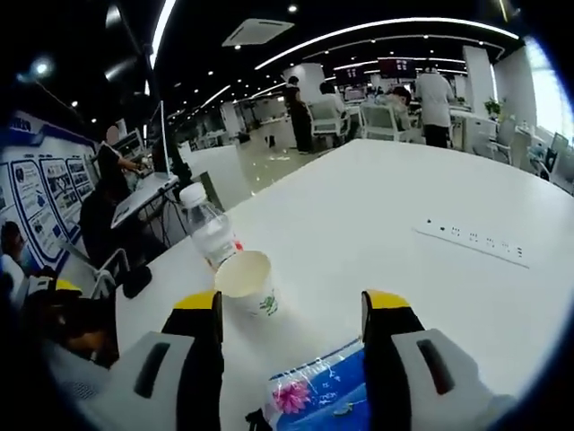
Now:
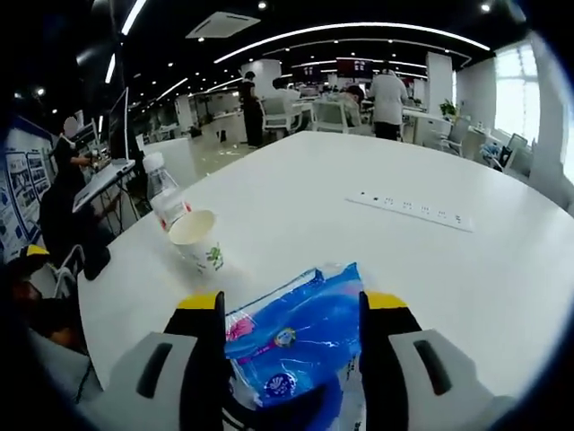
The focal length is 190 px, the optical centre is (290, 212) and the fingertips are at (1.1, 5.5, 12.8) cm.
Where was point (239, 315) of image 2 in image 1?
[296, 376]
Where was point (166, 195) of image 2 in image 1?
[210, 233]
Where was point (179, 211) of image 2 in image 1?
[227, 251]
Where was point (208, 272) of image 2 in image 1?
[260, 317]
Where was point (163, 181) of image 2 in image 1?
[206, 215]
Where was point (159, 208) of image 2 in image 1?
[202, 247]
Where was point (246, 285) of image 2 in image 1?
[302, 330]
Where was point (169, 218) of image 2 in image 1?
[215, 258]
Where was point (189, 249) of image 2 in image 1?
[240, 300]
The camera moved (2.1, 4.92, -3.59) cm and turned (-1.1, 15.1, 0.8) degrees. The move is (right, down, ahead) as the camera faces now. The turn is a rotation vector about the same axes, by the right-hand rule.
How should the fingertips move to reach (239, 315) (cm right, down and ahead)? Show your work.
Match in image 1: (296, 376)
Lens distortion: too large to triangulate
Depth by eye ≈ 15.1 cm
Right of the camera ≈ -4.7 cm
Down from the camera ≈ 9.4 cm
From the fingertips = (right, down, depth) - fingertips = (-4.7, 9.4, 15.1) - (1.1, 5.5, 12.8) = (-5.8, 3.9, 2.3) cm
If I closed now, would that point be between the fingertips? no
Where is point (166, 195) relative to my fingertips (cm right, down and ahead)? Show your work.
Match in image 1: (210, 233)
Lens distortion: too large to triangulate
Depth by eye ≈ 22.4 cm
Right of the camera ≈ -17.4 cm
Down from the camera ≈ -2.4 cm
From the fingertips = (right, down, depth) - fingertips = (-17.4, -2.4, 22.4) - (1.1, 5.5, 12.8) = (-18.5, -7.9, 9.6) cm
If I closed now, would that point be between the fingertips? no
